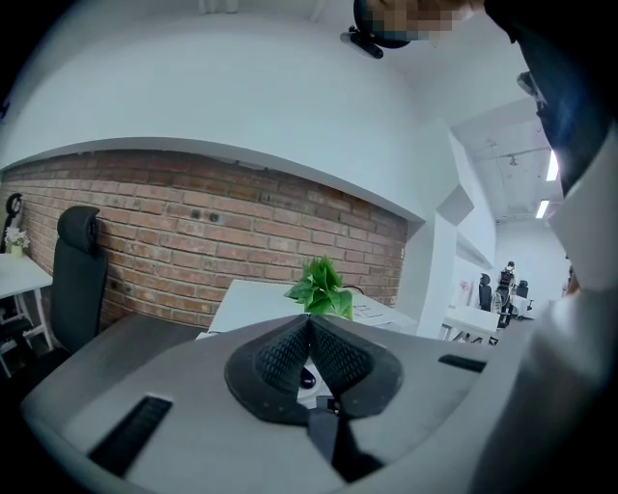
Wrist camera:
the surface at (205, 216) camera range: 0.47 metres
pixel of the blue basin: Not in this picture
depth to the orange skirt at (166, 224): No orange skirt visible
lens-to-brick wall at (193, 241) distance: 0.45 metres
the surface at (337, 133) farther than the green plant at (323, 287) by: 0.20 metres
